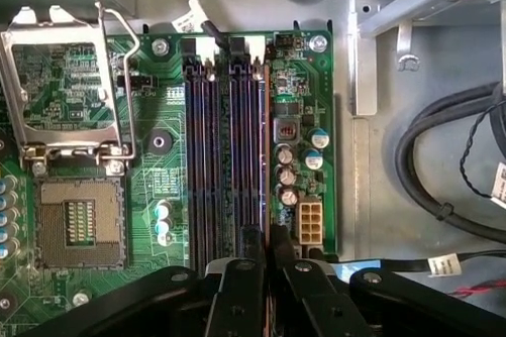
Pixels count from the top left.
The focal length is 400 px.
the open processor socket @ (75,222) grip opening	4.0 cm
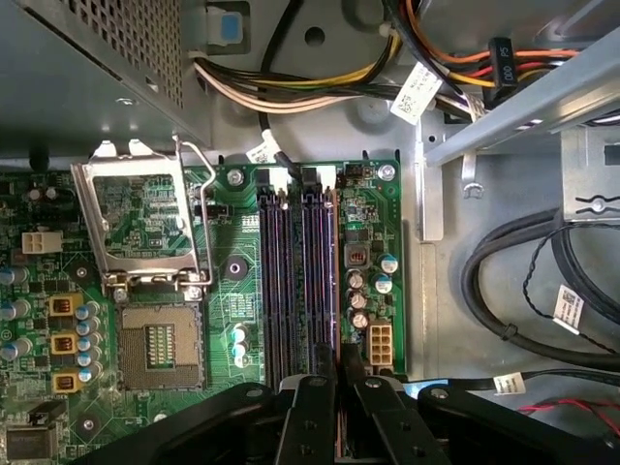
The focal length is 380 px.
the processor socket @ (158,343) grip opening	4.0 cm
